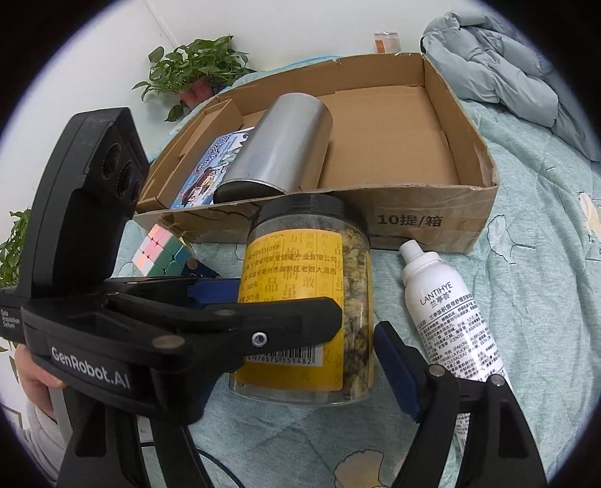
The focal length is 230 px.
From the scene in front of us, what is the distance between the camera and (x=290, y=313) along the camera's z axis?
7.8cm

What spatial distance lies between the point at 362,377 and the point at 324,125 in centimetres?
23.5

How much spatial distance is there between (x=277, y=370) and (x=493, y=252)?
0.17 metres

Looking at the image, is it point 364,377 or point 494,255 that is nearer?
point 364,377

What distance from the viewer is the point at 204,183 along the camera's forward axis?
0.27 meters

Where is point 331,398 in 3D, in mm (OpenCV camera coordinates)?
(12, 59, 84)

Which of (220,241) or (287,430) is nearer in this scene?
(287,430)

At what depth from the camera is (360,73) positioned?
30.2 cm

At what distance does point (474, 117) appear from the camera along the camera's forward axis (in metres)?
0.20

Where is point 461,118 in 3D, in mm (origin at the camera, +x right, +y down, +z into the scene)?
(131, -116, 131)

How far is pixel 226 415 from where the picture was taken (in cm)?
13.7

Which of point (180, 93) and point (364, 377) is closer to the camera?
point (364, 377)

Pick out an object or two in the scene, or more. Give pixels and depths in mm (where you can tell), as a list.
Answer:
- cardboard box (432, 222): 121 mm
- white spray bottle (451, 315): 97 mm
- silver cylinder (282, 150): 180 mm
- pastel puzzle cube (162, 252)
- colourful picture box (210, 173): 276 mm
- folded grey-blue jacket (507, 68)

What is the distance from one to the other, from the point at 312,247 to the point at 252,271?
31mm

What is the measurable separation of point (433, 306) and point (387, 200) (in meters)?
0.06

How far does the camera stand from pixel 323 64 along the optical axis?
305 millimetres

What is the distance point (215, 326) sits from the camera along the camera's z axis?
0.203ft

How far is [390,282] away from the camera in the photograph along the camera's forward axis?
14.7cm
